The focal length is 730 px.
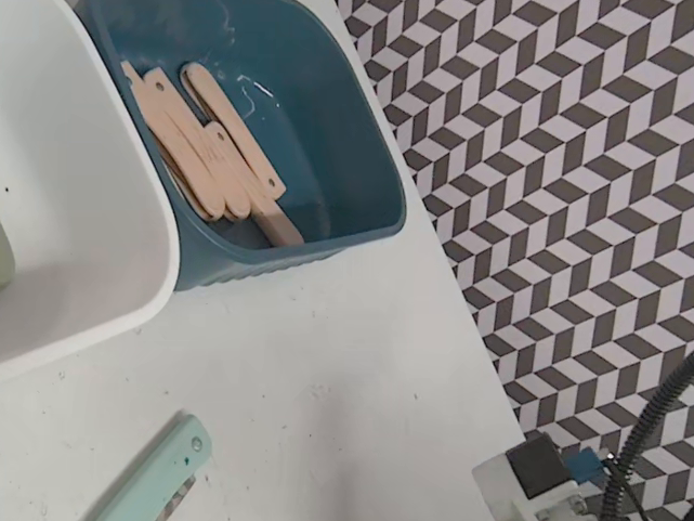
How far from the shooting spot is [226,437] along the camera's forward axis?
0.385m

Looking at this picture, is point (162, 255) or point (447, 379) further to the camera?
point (447, 379)

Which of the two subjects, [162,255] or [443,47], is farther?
[443,47]

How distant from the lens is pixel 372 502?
18.59 inches

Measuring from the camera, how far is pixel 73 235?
335 millimetres

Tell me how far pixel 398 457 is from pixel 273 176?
0.674 ft

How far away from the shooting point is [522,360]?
0.795m

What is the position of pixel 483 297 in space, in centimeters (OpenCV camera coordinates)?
(13.9, 4.1, 80.8)

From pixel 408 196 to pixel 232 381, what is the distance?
0.372 m

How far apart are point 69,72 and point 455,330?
449mm

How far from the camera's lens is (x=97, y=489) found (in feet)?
0.999

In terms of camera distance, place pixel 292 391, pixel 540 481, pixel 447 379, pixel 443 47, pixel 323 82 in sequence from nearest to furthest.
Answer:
pixel 540 481 < pixel 292 391 < pixel 323 82 < pixel 447 379 < pixel 443 47

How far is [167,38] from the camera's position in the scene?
0.464 metres

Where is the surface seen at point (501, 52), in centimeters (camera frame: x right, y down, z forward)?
(14.6, -18.8, 77.2)

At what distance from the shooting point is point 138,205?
0.318m

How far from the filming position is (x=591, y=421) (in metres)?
0.767

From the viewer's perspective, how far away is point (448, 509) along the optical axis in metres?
0.546

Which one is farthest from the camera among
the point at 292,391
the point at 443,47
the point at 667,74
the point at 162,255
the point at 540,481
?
the point at 443,47

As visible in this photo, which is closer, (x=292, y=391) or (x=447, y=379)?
(x=292, y=391)

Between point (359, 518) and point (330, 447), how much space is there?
1.73 inches

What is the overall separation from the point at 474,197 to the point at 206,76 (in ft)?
1.259

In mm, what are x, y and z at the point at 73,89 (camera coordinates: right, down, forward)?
(-125, -72, 322)

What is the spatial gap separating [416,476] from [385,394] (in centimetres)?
5.7
